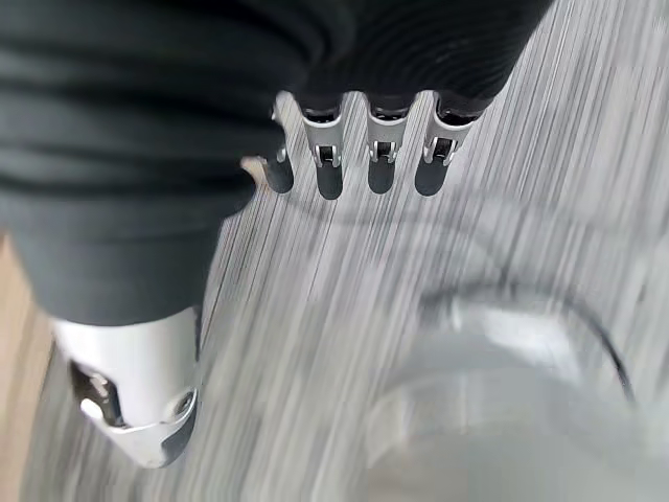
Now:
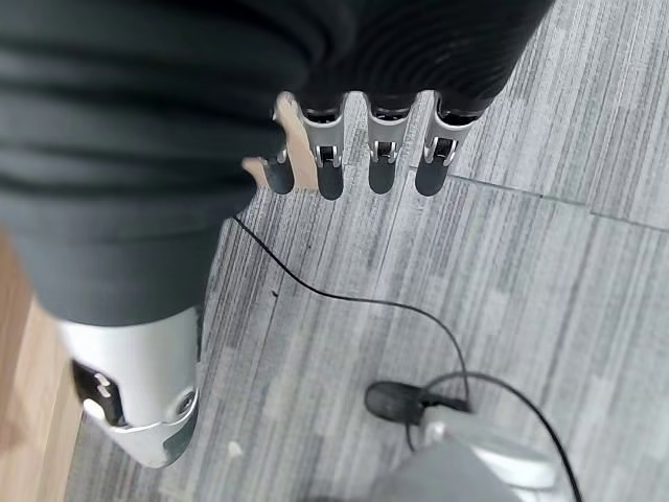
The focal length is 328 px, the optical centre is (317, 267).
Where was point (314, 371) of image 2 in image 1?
[255, 354]
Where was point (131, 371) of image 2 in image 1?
on the gripper
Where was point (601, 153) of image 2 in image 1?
[531, 145]
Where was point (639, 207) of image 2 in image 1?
[568, 198]
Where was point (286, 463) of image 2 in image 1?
[226, 443]
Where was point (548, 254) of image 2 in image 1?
[478, 243]
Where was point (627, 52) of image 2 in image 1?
[561, 47]
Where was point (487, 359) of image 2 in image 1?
[418, 344]
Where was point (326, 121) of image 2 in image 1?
on the gripper
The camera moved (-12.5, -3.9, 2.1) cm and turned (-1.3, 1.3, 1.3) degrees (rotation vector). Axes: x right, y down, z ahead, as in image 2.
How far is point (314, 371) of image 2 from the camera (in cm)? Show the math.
Match in image 1: (255, 354)
Lens distortion: small
With the camera's turn undone = (255, 354) rotated by (1.3, -1.3, -1.3) degrees = (250, 348)
Disparity in x = 250 - 314 = -64 px
Pixels from centre = 250 - 317 = -67 px
Depth = (focal length * move right - pixels from centre * move ahead) / disparity = (328 * (-12.5) - (-67) * 2.1) / (-64) = (-4100 - (-140.7)) / (-64) = -3959.3 / (-64) = 61.9 cm
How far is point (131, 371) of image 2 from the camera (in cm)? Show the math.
Match in image 1: it moves with the camera, so can't triangulate
Depth ~ 6.8 cm
